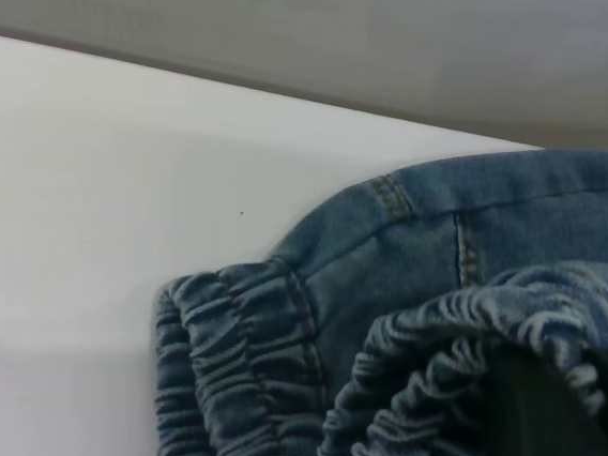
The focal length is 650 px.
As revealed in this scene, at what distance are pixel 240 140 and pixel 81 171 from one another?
58 mm

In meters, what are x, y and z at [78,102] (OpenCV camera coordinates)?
(-0.079, -0.044, 0.234)

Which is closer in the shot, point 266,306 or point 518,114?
point 266,306

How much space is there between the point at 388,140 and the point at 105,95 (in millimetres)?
112

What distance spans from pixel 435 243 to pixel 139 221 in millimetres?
109

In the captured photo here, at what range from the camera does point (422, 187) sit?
0.258 metres

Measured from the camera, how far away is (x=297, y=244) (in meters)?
0.240

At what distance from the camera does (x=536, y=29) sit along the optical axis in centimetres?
32.1

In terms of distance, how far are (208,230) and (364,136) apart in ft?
0.261

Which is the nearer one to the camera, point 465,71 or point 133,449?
point 133,449

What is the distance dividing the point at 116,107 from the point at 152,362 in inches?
3.64

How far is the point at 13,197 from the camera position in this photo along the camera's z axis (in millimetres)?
215

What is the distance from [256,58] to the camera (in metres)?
0.306

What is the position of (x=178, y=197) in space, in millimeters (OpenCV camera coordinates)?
(-45, -11, 233)

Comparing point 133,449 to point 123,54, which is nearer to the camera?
point 133,449

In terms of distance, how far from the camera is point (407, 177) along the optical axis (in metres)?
0.259

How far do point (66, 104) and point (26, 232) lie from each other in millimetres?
49

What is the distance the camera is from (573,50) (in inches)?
13.26

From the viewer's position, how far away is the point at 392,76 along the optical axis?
33.1 cm

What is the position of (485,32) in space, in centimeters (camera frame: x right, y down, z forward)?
(8.7, -9.4, 31.9)

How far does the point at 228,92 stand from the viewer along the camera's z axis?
0.841ft
